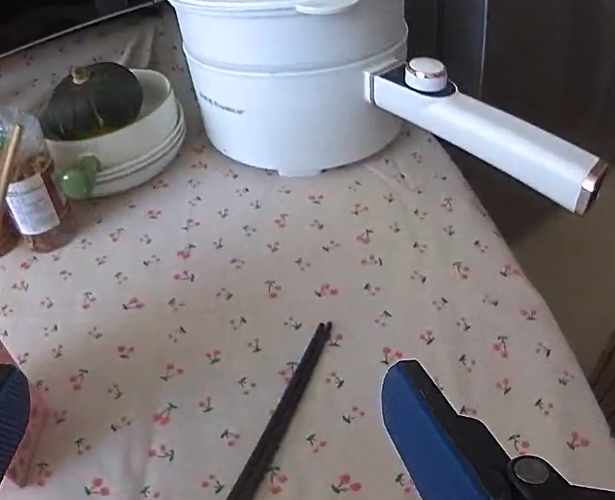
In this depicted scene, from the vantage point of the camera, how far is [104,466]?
27.9 centimetres

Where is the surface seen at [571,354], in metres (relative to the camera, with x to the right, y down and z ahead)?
(0.194, 0.075, 0.326)

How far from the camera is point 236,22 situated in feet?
1.21

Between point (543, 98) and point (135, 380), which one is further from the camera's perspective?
point (543, 98)

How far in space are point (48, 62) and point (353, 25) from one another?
0.43m

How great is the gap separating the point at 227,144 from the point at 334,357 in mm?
242

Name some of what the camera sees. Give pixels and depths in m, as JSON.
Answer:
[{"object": "squash", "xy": [113, 122], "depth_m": 0.448}, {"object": "long handle", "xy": [484, 138], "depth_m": 0.353}, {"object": "white electric pot", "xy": [288, 81], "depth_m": 0.402}]

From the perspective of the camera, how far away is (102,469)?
0.909ft

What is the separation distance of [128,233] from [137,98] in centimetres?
14.2

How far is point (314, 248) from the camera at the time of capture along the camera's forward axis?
0.42 meters

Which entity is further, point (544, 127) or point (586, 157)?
point (544, 127)

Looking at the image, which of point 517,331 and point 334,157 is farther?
point 334,157

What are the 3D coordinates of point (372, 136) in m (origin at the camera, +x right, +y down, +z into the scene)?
(0.063, -0.104, 0.466)

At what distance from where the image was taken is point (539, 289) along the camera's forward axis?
29.52 inches

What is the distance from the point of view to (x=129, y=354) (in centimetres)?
34.4

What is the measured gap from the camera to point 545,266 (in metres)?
0.79

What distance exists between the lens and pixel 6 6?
47.2cm

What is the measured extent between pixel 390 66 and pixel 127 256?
283mm
